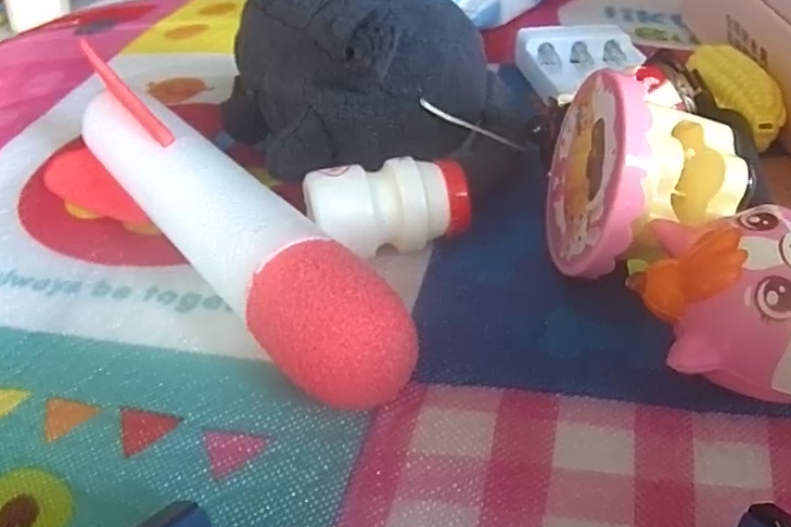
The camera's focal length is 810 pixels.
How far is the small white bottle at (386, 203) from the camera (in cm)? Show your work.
Real size ~ 2.4 cm
Endpoints: (381, 166), (394, 250)
Size in pixels = sqrt((394 - 381)**2 + (250 - 166)**2) = 85 px
Depth = focal length * real size / size in pixels = 810 * 2.4 / 85 = 22.9 cm
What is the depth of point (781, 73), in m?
0.27
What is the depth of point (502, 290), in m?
0.22
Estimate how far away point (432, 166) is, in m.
0.23
